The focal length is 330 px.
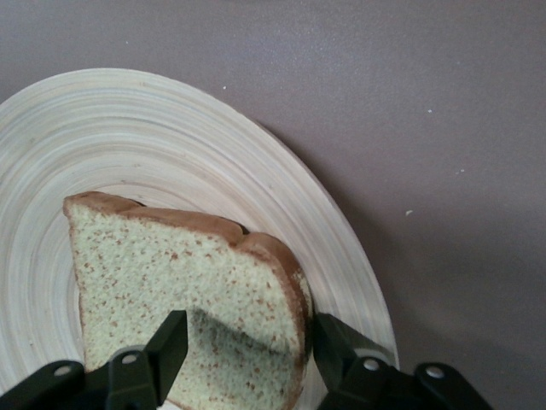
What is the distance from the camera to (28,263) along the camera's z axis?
0.215 metres

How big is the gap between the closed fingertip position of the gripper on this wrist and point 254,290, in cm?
3.4

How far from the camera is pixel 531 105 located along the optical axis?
13.4 centimetres

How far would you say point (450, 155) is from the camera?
146mm

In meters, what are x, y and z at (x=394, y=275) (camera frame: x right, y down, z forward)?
(0.059, 0.034, 0.162)

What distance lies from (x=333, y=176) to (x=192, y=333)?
0.102 m

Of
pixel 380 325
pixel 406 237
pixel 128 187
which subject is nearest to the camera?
pixel 380 325

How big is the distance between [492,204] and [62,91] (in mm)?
209

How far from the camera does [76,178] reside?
18.9 centimetres

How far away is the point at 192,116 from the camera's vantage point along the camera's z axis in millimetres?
144

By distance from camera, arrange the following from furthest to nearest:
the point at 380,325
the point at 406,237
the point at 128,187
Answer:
the point at 128,187 > the point at 406,237 > the point at 380,325

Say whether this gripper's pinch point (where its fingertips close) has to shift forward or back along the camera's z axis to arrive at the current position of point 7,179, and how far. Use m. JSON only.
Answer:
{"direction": "forward", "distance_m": 0.032}

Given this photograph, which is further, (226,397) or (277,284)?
(226,397)

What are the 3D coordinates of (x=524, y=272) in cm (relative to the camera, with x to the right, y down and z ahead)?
(10.9, 2.9, 14.4)

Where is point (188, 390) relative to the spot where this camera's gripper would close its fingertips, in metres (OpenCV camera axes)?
(-0.033, 0.034, 0.003)

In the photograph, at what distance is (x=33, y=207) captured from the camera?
0.202m

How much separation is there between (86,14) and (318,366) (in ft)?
0.763

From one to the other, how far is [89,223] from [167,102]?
75 millimetres

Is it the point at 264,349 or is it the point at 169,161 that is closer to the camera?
the point at 264,349

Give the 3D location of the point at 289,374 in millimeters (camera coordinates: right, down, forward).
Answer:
(6, 72, 140)

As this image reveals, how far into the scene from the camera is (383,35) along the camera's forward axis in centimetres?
14.7

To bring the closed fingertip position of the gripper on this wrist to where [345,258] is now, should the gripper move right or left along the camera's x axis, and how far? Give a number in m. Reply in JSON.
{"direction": "right", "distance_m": 0.038}

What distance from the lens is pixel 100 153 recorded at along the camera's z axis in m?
0.177

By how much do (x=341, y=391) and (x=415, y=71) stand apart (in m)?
0.132

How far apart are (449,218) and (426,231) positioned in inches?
0.45

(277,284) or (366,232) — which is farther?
(366,232)

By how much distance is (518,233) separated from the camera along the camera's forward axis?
0.142 metres
